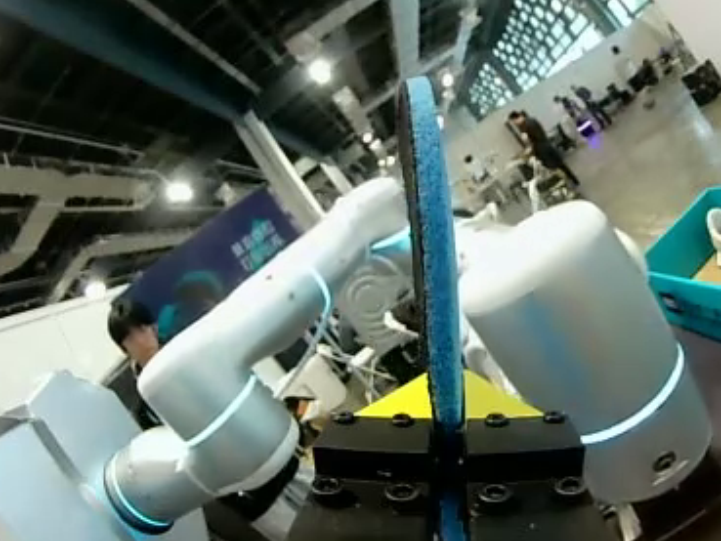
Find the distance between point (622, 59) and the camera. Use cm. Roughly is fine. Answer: That's 523 cm.
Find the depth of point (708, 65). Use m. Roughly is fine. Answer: 3.41 m.
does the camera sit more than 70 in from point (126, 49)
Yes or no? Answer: yes
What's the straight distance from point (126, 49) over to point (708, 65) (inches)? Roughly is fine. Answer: Straight line: 296 in.
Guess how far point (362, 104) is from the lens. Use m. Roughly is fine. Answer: I'd say 7.28 m.
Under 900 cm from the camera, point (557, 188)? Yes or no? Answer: yes
